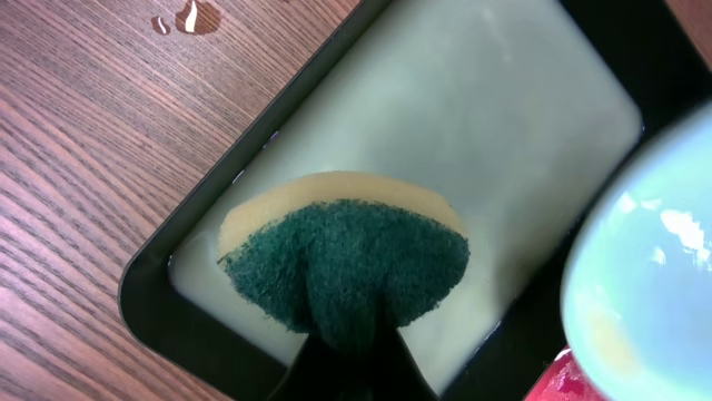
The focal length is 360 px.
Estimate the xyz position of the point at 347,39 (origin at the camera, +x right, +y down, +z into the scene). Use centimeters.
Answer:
(-0.4, -7.4, 16.5)

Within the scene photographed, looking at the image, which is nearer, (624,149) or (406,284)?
(406,284)

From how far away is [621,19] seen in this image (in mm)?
194

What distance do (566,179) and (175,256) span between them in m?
0.225

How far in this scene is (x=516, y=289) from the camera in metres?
0.221

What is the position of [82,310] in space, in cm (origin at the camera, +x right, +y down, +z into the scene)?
(-12.9, 5.1, 16.8)

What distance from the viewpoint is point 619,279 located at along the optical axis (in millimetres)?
161

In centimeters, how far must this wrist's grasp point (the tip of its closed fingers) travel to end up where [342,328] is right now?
1.8

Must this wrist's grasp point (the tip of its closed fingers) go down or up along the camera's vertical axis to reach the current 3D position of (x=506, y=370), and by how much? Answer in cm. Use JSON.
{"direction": "down", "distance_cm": 5.9}

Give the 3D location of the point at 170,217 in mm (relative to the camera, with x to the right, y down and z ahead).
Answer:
(-69, 6, 133)

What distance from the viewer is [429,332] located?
0.211 metres

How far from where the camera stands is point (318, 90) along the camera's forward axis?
0.590 feet

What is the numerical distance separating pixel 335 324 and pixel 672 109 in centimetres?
24.8

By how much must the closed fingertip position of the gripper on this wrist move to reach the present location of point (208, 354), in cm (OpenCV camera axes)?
(-6.4, 3.3, 6.1)

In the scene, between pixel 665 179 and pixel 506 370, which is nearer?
pixel 665 179

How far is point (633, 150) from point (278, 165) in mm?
223

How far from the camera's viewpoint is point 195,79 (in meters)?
0.169

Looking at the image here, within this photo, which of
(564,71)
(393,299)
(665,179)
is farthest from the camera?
(564,71)

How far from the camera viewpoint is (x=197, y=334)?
0.162 metres

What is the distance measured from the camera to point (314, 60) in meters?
0.143

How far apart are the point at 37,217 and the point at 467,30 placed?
0.754 feet

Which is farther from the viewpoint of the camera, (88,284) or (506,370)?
(506,370)

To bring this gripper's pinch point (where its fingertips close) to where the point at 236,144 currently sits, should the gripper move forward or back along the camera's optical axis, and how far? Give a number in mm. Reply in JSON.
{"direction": "forward", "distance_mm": 43}

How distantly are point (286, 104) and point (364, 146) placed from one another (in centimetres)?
4.9

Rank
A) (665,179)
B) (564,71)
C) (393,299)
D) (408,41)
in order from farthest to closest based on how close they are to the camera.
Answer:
(564,71)
(408,41)
(665,179)
(393,299)

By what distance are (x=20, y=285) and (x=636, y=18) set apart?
0.329m

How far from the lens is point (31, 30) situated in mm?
153
